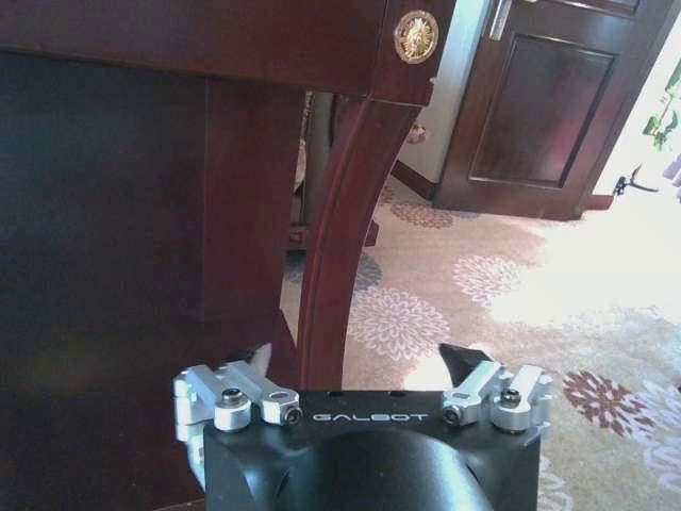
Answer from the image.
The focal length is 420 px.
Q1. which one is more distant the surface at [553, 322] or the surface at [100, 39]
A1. surface at [553, 322]

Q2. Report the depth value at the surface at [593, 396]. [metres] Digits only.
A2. 1.056

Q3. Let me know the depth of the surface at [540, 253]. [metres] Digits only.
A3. 1.775

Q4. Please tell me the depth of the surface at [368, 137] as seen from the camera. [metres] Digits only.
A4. 0.427

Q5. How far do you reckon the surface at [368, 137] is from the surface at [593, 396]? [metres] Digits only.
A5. 1.005

